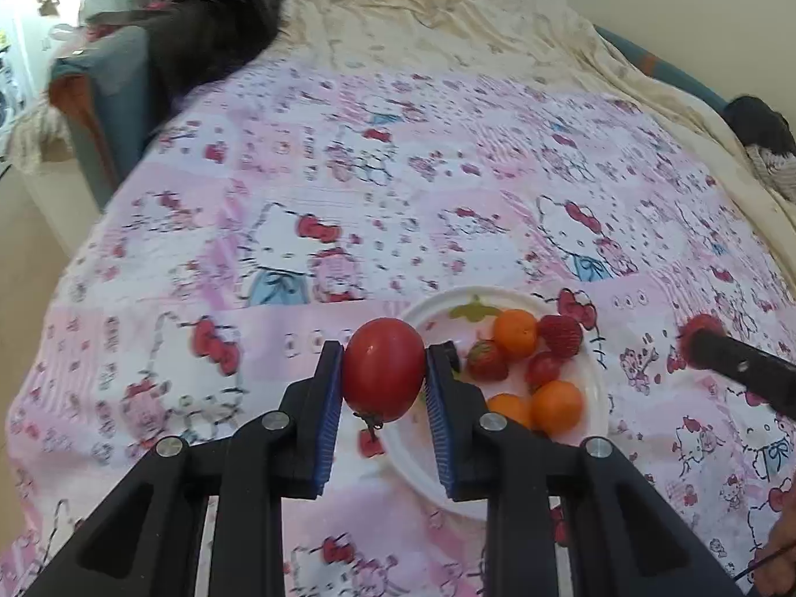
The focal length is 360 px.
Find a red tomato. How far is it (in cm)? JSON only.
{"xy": [383, 377], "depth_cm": 10.8}
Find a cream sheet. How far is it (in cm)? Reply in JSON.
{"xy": [438, 21], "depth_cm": 105.8}
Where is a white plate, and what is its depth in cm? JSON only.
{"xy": [600, 396], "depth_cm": 24.3}
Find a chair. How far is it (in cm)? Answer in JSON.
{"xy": [195, 32], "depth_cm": 59.3}
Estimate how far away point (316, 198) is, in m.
0.38
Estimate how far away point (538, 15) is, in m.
1.05
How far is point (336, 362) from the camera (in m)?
0.11
